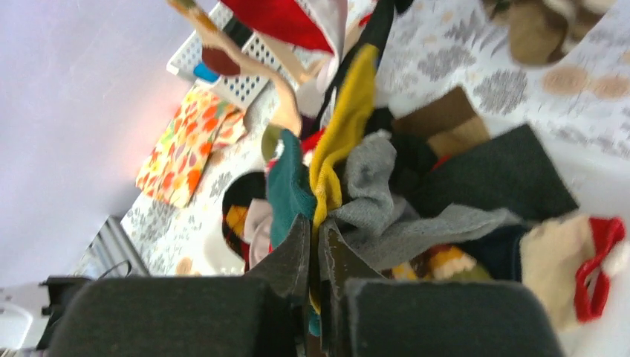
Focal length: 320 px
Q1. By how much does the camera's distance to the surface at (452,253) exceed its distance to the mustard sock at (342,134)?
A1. The gap is 1.9 in.

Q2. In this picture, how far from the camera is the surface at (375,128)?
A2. About 12.3 in.

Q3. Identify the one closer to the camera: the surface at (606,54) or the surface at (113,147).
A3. The surface at (606,54) is nearer the lens.

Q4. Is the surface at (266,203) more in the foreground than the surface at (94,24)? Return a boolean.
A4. true

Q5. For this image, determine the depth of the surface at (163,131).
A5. It's 28.7 in away.

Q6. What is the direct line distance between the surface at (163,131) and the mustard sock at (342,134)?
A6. Close to 26.6 in.

